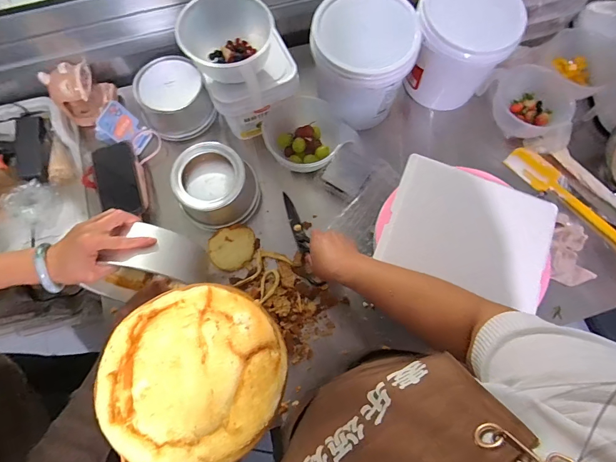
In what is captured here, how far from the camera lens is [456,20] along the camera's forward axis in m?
0.82

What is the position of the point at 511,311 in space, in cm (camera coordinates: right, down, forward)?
(22.9, 9.0, 39.5)

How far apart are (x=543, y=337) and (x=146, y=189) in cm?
72.1

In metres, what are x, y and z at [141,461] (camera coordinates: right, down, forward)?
(-0.154, 0.215, 0.343)

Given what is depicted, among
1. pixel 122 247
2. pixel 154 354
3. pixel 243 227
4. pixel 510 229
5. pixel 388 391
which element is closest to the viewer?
pixel 388 391

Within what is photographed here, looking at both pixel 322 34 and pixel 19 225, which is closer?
pixel 322 34

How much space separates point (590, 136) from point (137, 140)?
96.4 cm

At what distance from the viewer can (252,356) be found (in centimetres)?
40.6

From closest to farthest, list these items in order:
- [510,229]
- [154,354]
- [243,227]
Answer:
[154,354], [510,229], [243,227]

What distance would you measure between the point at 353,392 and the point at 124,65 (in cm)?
82.0

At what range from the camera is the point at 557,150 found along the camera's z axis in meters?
0.74

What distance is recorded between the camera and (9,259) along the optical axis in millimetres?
507

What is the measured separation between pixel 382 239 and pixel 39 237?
2.218 feet

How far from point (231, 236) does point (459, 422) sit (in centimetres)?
53.5

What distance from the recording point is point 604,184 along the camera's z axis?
2.395 feet

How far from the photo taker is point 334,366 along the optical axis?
25.62 inches

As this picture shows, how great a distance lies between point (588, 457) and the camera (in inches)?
8.16

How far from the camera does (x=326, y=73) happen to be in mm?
670

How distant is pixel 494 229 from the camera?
0.58 m

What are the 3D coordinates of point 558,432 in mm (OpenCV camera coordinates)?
(163, 131, 228)

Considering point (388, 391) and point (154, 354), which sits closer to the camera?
point (388, 391)

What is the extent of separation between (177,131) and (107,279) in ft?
1.13

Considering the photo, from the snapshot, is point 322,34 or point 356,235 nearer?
point 322,34
